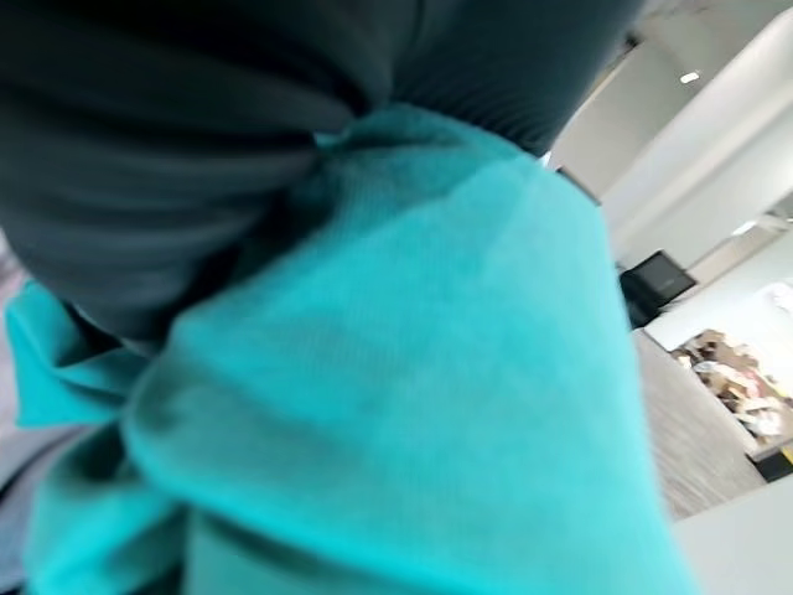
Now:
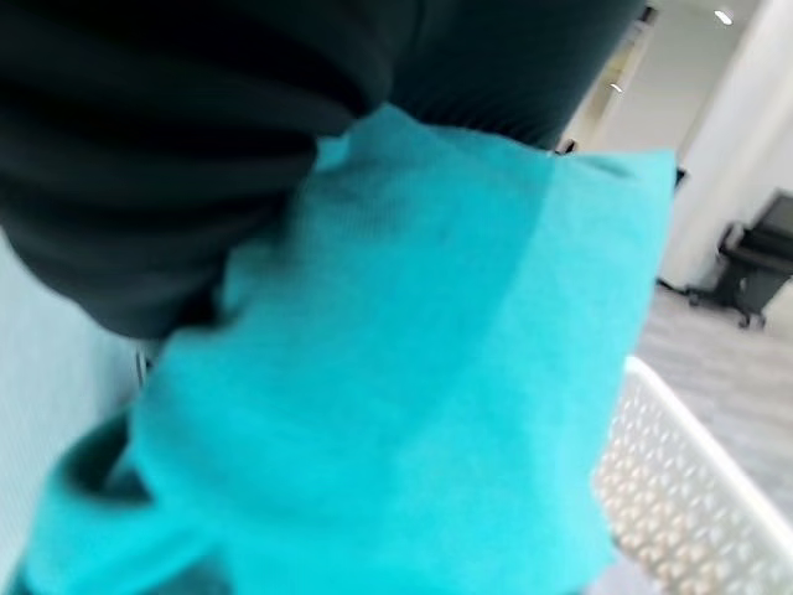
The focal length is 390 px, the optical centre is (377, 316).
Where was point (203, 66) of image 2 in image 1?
on the gripper
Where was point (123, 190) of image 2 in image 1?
on the gripper
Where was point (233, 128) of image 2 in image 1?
on the gripper
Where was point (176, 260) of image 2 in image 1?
on the gripper
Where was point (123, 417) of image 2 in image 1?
on the gripper
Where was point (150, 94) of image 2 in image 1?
on the gripper
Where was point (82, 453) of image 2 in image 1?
on the gripper
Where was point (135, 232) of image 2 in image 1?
on the gripper
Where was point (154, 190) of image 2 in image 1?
on the gripper
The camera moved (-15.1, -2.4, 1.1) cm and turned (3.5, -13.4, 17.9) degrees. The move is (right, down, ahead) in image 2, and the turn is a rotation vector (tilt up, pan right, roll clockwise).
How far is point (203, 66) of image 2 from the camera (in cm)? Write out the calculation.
Same point in image 1: it moves with the camera, so can't triangulate
Estimated depth ≈ 5.2 cm
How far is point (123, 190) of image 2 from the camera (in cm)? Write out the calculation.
Same point in image 1: it moves with the camera, so can't triangulate
Estimated depth ≈ 6.0 cm
